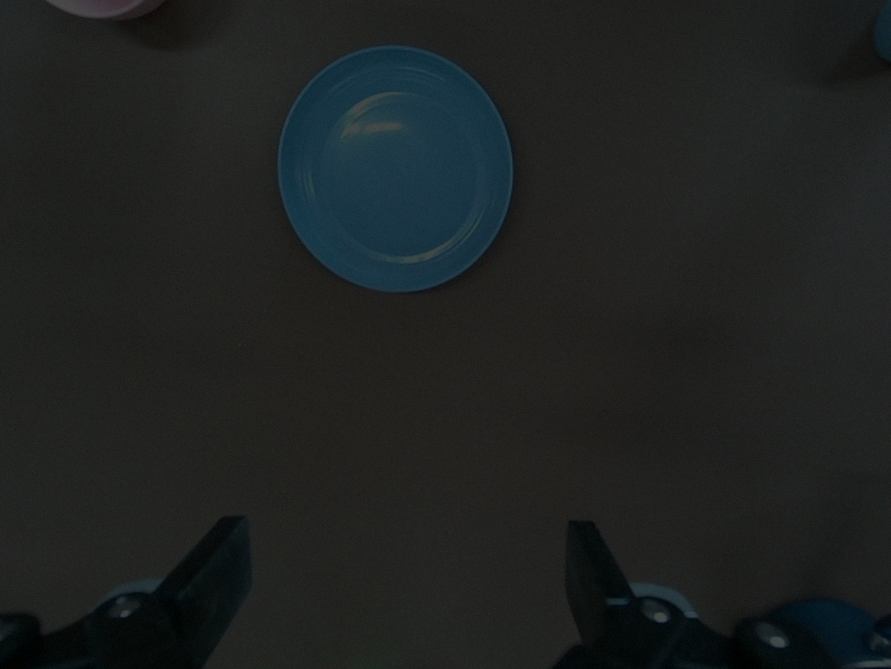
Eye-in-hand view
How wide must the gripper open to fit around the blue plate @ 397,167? About 20.3 centimetres
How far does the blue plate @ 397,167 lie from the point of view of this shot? About 46.9 centimetres
